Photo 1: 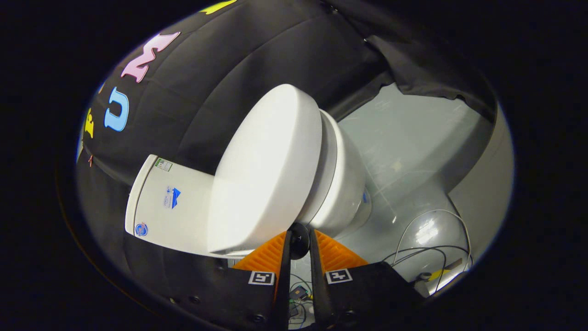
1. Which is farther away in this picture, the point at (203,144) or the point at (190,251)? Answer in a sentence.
Between the point at (203,144) and the point at (190,251), the greater distance from the camera belongs to the point at (203,144).
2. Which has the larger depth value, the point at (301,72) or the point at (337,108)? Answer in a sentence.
Comparing the point at (301,72) with the point at (337,108), the object at greater depth is the point at (337,108).
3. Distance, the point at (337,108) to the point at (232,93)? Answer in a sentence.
The Euclidean distance from the point at (337,108) to the point at (232,93) measures 52.7 centimeters.
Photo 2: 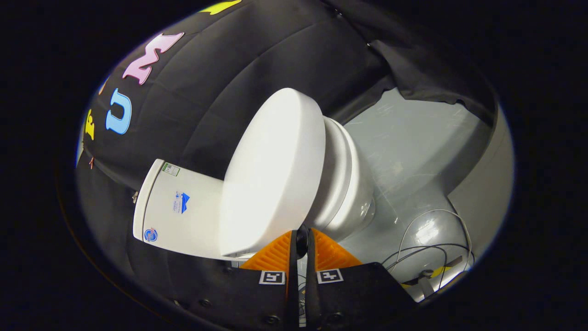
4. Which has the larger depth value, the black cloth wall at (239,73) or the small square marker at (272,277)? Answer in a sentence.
Comparing the small square marker at (272,277) and the black cloth wall at (239,73), the more distant object is the black cloth wall.
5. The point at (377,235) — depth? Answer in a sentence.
The point at (377,235) appears at a camera distance of 44.4 centimeters.
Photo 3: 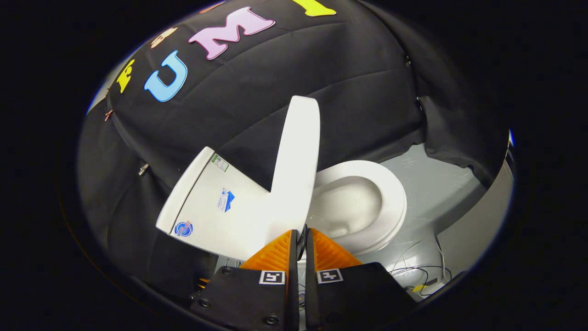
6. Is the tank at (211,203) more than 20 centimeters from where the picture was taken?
Yes.
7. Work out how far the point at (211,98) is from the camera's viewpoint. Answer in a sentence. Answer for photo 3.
The estimated depth of the point at (211,98) from the camera is 53.7 centimeters.
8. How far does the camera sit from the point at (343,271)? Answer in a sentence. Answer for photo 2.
Measured from the camera, the point at (343,271) is 6.3 centimeters away.
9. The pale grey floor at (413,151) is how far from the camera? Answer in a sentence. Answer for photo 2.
From the look of it, the pale grey floor at (413,151) is 46.8 centimeters from the camera.
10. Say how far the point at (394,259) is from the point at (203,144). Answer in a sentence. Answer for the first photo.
The estimated distance from the point at (203,144) to the point at (394,259) is 100.3 centimeters.
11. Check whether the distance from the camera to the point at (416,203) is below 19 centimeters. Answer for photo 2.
No.
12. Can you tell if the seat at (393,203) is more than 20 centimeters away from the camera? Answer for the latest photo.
Yes.
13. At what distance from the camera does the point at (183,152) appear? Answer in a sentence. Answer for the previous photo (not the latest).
Measured from the camera, the point at (183,152) is 64.6 centimeters away.
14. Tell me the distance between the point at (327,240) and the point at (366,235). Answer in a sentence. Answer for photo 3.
The vector from the point at (327,240) to the point at (366,235) has a length of 26.2 centimeters.
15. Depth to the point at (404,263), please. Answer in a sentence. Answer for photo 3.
From the lens, the point at (404,263) is about 40.4 centimeters away.
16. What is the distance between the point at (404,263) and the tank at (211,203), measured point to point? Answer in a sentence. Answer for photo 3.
The direct distance between the point at (404,263) and the tank at (211,203) works out to 80.0 centimeters.
